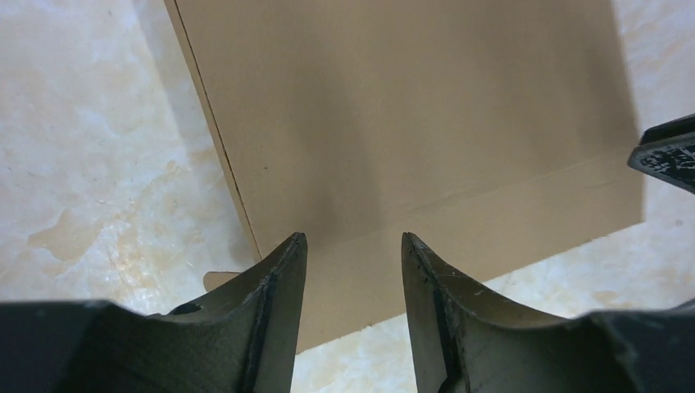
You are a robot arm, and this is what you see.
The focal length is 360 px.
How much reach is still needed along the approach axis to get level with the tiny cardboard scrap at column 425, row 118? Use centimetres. Something like 8.4 centimetres.
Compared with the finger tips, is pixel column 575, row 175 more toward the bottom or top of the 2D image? Pixel column 575, row 175 is nearer the top of the 2D image than the finger tips.
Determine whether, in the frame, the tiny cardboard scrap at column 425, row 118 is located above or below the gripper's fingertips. In the frame, the tiny cardboard scrap at column 425, row 118 is above the gripper's fingertips.
